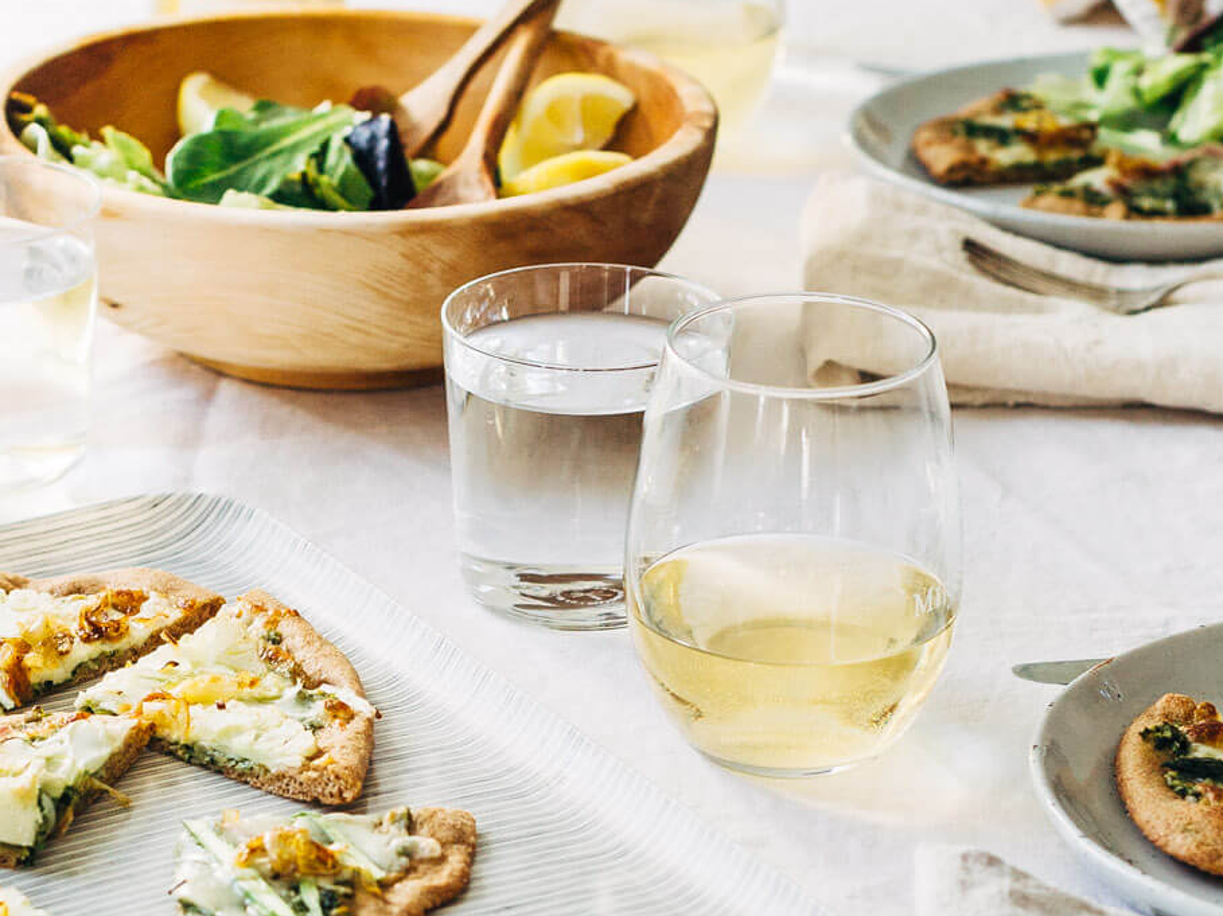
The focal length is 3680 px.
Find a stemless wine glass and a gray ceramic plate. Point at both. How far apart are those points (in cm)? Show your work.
Stemless wine glass: pixel (797, 529), depth ≈ 95.6 cm
Gray ceramic plate: pixel (1151, 236), depth ≈ 131.9 cm
Difference across the image ≈ 17.7 cm
Depth difference = 131.9 − 95.6 = 36.3 cm
Distance = √(difference across the image² + depth difference²) = √(17.7² + 36.3²) = 40.4 cm
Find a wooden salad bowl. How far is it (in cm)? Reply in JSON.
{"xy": [342, 257], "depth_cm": 115.4}
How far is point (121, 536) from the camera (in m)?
1.09
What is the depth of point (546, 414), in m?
1.03
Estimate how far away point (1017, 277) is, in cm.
131.0
